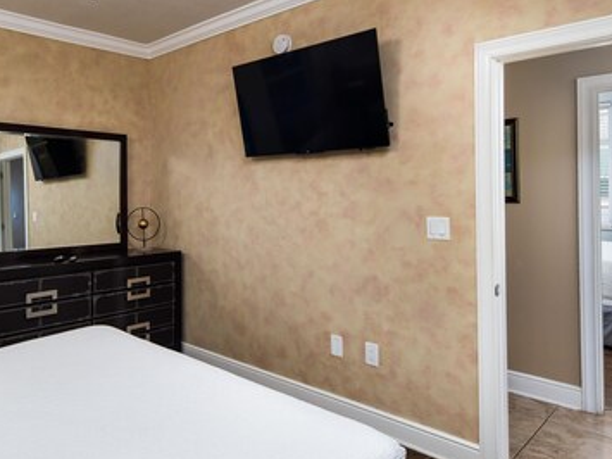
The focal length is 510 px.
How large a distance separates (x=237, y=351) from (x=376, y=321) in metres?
1.26

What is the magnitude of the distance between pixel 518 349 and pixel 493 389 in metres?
1.26

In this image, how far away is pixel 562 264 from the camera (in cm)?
356

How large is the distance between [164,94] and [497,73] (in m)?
2.66

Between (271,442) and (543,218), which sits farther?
(543,218)

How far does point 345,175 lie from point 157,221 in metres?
1.95

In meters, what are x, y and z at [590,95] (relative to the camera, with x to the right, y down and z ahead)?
(1.71, -0.79, 3.51)

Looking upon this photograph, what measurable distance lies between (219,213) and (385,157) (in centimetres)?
143

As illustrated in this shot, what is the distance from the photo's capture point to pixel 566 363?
3.53 meters

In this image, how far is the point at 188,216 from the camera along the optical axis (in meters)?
4.10

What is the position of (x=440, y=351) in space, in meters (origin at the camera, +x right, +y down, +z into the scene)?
(0.69, 0.65, 2.75)

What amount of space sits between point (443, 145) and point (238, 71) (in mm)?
1460

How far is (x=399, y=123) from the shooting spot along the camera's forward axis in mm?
2912

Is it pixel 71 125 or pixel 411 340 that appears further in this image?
pixel 71 125

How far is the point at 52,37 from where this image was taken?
369cm

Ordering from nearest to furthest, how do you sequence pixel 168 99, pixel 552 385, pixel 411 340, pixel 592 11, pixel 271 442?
pixel 271 442, pixel 592 11, pixel 411 340, pixel 552 385, pixel 168 99

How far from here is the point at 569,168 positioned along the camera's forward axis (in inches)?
138

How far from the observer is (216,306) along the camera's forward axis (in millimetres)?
3910

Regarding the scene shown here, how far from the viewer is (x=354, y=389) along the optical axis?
3.11m

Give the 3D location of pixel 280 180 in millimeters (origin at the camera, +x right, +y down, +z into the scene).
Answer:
(-190, -317, 3467)

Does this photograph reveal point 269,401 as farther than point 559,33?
No

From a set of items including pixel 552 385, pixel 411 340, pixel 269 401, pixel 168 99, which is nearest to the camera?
pixel 269 401

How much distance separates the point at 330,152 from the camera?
126 inches
